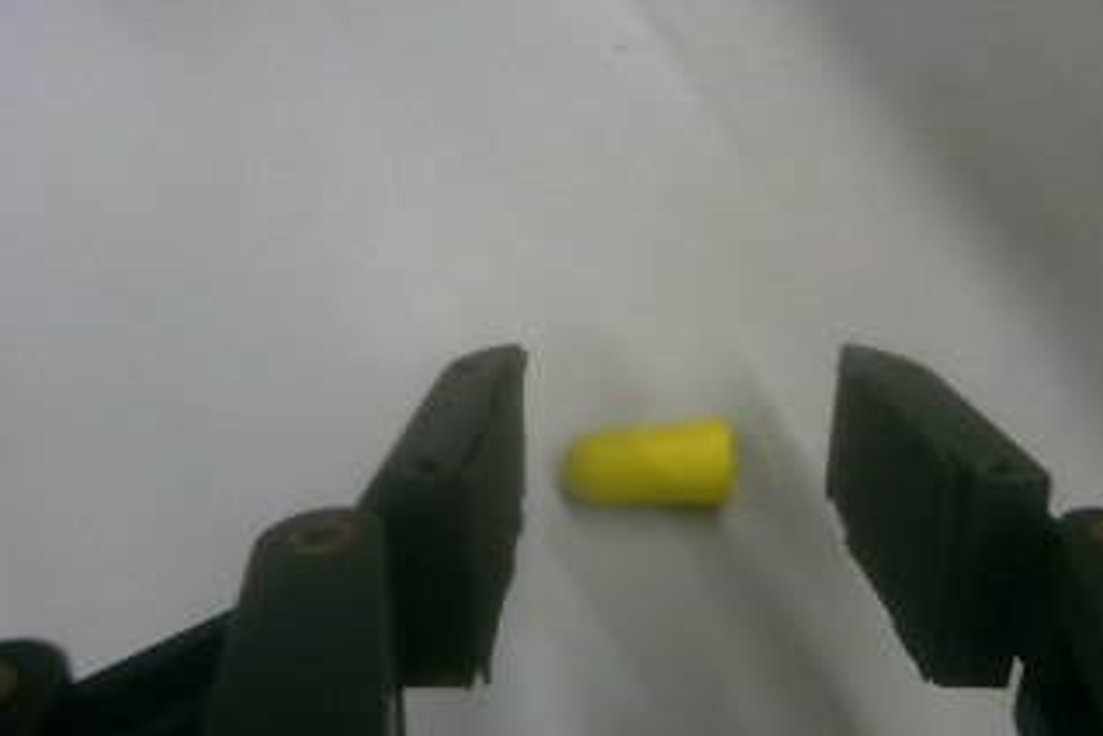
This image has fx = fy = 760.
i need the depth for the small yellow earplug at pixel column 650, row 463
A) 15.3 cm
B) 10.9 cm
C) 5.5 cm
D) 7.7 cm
B
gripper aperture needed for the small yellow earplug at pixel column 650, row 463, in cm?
1.2 cm
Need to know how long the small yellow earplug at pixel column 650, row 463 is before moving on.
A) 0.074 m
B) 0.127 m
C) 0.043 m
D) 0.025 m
D
